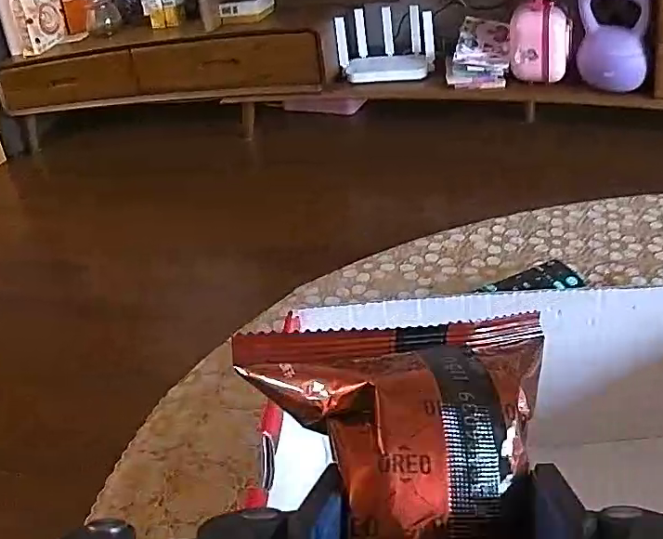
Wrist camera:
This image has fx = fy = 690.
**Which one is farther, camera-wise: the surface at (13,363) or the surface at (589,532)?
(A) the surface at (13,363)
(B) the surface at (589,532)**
A

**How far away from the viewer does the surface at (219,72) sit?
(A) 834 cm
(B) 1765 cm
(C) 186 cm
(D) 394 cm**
C

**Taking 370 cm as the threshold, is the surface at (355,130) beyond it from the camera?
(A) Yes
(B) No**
B

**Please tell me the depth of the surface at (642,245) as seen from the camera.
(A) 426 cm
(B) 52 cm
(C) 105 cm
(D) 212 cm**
B

